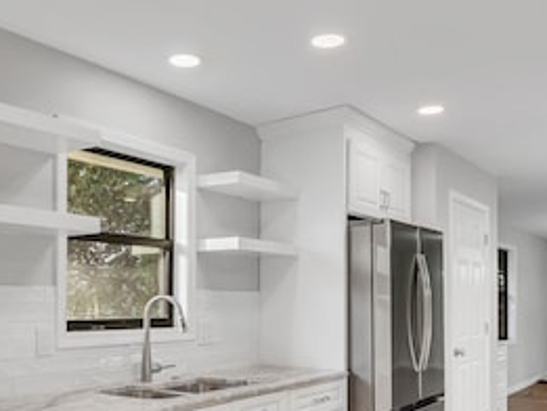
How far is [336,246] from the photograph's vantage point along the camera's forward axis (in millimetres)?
3938

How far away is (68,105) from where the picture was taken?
3.07 metres

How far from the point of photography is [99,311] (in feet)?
10.5

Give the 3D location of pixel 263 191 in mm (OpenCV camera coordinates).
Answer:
(-64, -66, 3887)

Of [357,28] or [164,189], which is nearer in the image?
[357,28]

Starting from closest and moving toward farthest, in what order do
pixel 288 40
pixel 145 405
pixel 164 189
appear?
pixel 145 405 → pixel 288 40 → pixel 164 189

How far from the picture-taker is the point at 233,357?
389 cm

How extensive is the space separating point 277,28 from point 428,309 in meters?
2.12

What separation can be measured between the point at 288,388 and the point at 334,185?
1292 millimetres

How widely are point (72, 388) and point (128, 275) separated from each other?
2.32ft

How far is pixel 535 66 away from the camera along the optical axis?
3.31 meters

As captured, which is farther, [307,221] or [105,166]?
[307,221]

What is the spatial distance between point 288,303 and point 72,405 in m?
1.80

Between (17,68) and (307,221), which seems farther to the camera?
(307,221)

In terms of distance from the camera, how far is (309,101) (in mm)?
3836

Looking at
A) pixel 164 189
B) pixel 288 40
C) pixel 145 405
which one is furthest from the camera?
pixel 164 189

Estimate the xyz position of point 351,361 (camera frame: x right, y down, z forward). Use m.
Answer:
(0.46, 0.93, 3.85)

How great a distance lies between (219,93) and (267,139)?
72cm

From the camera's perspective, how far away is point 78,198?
3.19m

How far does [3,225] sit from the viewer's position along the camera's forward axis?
249 cm

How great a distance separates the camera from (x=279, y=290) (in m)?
4.10

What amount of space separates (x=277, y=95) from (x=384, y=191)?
3.70ft

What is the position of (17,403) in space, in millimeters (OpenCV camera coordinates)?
(-1023, 791, 2536)
